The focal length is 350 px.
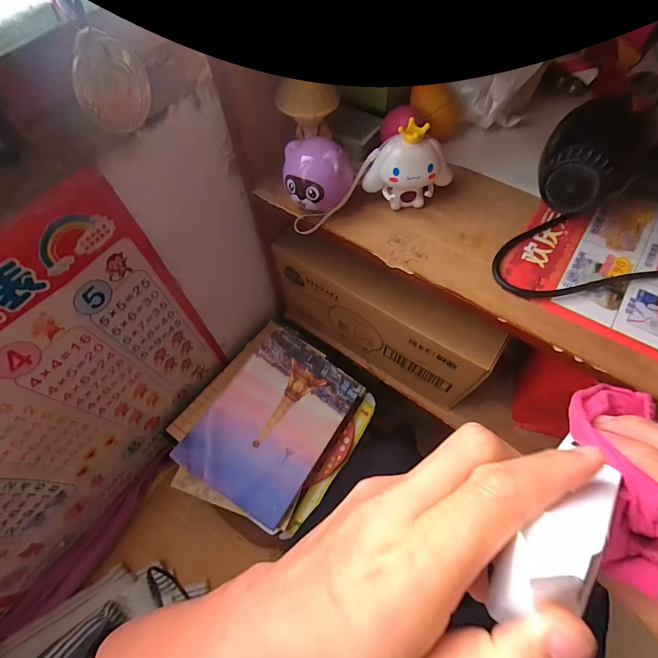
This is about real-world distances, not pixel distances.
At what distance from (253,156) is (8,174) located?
0.694 feet

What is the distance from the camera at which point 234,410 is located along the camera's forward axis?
0.533 m

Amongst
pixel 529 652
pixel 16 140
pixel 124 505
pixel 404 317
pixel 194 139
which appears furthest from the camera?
pixel 124 505

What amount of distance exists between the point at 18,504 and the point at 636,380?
2.119 ft

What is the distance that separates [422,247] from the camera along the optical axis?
1.185ft

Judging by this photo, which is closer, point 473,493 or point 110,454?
point 473,493

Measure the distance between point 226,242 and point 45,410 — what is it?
0.277m

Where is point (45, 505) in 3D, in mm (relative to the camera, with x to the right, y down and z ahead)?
(-363, 227, 448)

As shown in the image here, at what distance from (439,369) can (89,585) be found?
61.4cm

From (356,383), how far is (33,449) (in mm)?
431

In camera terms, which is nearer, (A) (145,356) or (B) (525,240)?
(B) (525,240)

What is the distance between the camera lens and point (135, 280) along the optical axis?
38.1 centimetres

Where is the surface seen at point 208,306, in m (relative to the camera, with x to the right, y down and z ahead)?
(-0.176, -0.033, 0.512)

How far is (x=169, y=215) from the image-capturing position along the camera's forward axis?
37.5 cm

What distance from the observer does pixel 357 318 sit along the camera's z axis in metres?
0.514

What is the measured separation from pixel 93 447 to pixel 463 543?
1.673ft

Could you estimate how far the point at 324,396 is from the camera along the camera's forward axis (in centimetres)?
57.8

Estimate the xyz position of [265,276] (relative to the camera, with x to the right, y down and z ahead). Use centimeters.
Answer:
(-10.5, -8.7, 57.9)

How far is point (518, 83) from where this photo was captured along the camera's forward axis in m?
0.393

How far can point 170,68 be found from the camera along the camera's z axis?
30.6 centimetres

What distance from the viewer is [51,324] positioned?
32.6cm

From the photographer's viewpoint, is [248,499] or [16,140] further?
[248,499]

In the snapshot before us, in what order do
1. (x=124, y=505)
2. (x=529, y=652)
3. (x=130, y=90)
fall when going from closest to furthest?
(x=529, y=652), (x=130, y=90), (x=124, y=505)
